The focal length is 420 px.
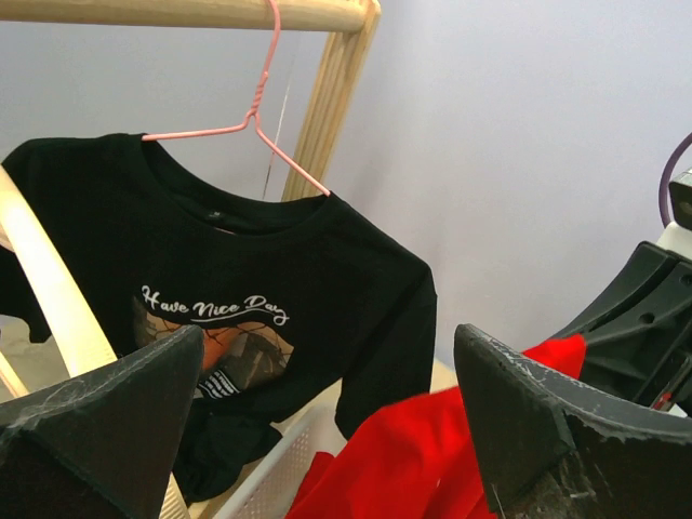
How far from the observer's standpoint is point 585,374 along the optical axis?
27.4 cm

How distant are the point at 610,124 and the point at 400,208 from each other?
390 millimetres

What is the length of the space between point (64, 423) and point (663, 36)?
76.6 centimetres

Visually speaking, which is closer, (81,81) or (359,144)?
(81,81)

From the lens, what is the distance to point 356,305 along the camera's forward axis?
1.451 feet

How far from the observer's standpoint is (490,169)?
74.9 cm

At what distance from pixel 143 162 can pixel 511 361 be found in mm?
363

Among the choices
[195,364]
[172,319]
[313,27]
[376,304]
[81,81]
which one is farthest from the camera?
[81,81]

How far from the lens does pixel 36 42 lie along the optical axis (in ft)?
1.617

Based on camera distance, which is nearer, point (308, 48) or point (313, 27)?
point (313, 27)

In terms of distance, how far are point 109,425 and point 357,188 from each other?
0.847 metres

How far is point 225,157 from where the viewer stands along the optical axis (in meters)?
0.872

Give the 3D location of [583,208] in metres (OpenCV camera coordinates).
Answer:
(0.384, -0.091, 0.692)

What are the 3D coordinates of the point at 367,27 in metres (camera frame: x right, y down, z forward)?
(0.016, -0.250, 0.444)

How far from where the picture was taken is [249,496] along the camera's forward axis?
0.482m

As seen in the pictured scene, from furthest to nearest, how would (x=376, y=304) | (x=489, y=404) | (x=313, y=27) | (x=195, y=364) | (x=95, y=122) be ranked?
(x=95, y=122), (x=376, y=304), (x=313, y=27), (x=195, y=364), (x=489, y=404)

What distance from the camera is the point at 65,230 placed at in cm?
41.3

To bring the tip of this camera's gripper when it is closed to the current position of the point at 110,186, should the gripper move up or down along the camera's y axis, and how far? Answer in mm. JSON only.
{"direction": "up", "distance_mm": 95}

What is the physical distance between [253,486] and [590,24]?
77.2cm

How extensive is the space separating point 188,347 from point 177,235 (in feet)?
0.993

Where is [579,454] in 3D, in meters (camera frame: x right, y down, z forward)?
(0.038, 0.032, 0.069)

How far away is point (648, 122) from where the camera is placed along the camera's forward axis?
0.609 m

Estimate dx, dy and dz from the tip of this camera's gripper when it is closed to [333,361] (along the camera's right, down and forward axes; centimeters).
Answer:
(-1.3, 9.0, 34.3)

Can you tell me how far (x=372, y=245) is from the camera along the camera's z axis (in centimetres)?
40.3

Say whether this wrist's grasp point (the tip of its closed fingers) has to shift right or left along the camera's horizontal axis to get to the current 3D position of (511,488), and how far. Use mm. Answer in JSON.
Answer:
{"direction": "right", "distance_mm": 45}

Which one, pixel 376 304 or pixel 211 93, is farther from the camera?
pixel 211 93

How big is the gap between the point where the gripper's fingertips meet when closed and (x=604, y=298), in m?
0.225
